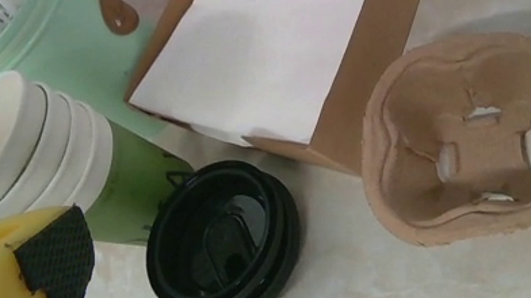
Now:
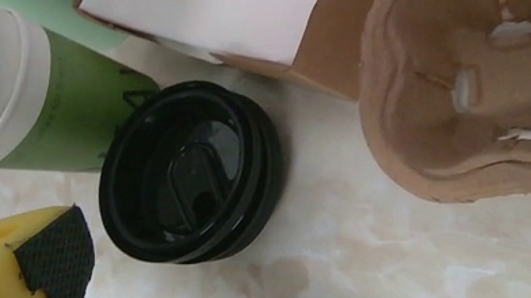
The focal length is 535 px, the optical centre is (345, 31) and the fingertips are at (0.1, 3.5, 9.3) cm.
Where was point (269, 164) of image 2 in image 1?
[289, 231]
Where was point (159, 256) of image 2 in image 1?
out of view
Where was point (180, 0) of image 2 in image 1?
[215, 95]
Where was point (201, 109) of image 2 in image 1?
[233, 184]
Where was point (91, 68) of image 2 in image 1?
[141, 151]
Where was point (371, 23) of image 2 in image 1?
[371, 110]
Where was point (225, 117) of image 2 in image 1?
[253, 190]
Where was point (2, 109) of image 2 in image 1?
[76, 182]
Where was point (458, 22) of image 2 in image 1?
[440, 108]
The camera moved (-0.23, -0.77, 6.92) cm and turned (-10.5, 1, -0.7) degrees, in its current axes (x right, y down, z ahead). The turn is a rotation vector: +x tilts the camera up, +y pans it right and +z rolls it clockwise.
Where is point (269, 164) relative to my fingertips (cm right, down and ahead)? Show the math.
Same point in image 1: (289, 231)
Lens distortion: small
Without the rotation = (289, 231) rotated by (10.5, -1, 0.7) degrees = (281, 125)
Parallax in y = 125 - 164 = -39 px
Pixels from centre = 125 - 31 = 94 px
Depth = (focal length * move down - pixels from centre * move ahead) / parallax = (535 * (-0.77) - 94 * 6.92) / (-39) = (-411.95 - 650.48) / (-39) = -1062.43 / (-39) = 27.2 cm
Right of the camera = (x - centre x) * depth / focal length = (269 - 345) * 27.2 / 535 = -3.9 cm
Down from the camera = (y - centre y) * depth / focal length = (164 - 31) * 27.2 / 535 = 6.8 cm
Offset = (right, down, depth) - fingertips = (-3.9, 6.8, 27.2) - (0.1, 3.5, 9.3) = (-4.0, 3.3, 17.9) cm
Between the fingers? no
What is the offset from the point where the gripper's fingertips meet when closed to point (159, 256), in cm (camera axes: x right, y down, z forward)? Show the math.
Same point in image 1: out of view, so can't triangulate
Depth ≈ 24.6 cm
Right of the camera ≈ -8.7 cm
Down from the camera ≈ 10.5 cm
Offset = (right, down, depth) - fingertips = (-8.7, 10.5, 24.6) - (0.1, 3.5, 9.3) = (-8.8, 7.0, 15.3) cm
Between the fingers? no
